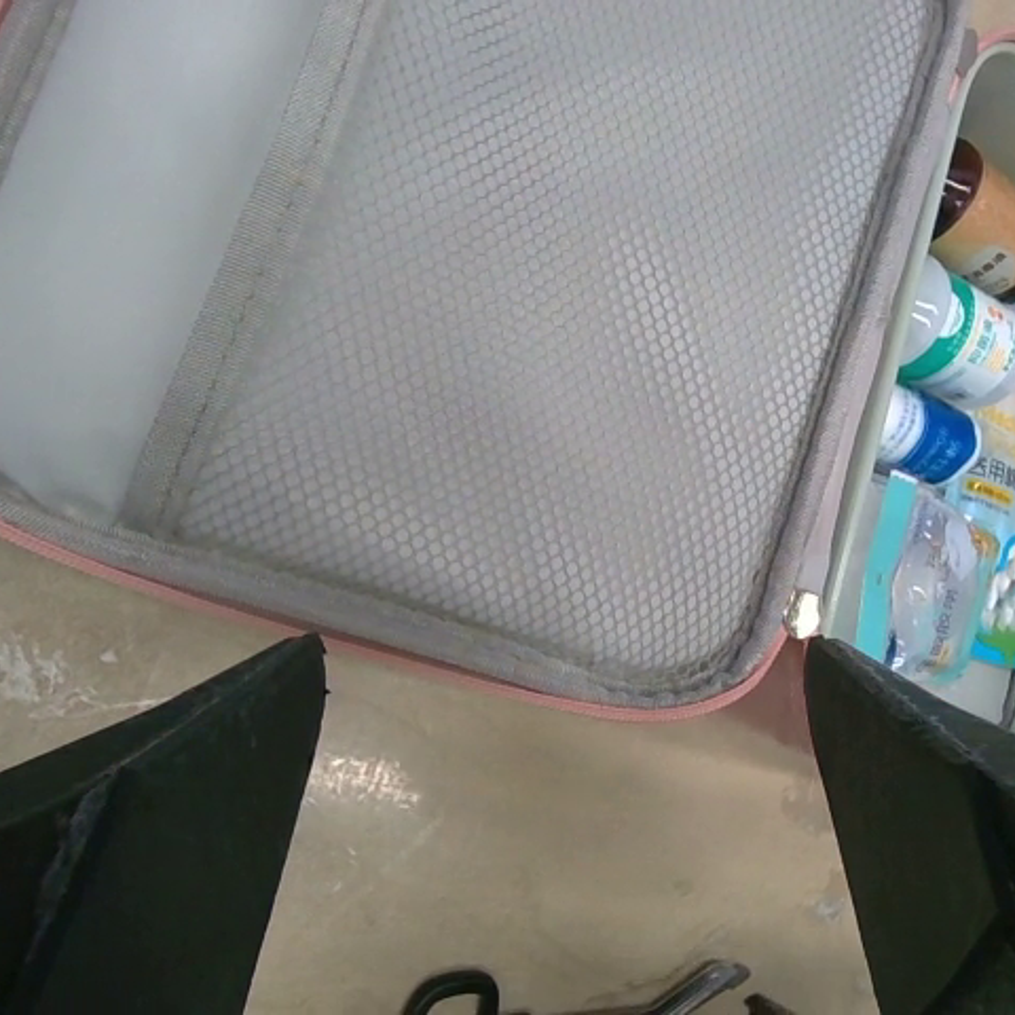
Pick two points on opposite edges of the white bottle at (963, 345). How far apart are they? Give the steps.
Physical size ~ 4.1 cm
Endpoints: (943, 397), (985, 294)
Size in the image = sqrt((985 - 943)**2 + (397 - 294)**2) = 111 px
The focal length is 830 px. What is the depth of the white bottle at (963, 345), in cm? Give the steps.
Depth = focal length * physical size / size in the image = 830 * 4.1 / 111 = 30.7 cm
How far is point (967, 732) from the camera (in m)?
0.096
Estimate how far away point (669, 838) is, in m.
0.312
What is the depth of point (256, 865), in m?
0.116
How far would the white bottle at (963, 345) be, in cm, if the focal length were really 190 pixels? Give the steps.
Depth = focal length * physical size / size in the image = 190 * 4.1 / 111 = 7.0 cm
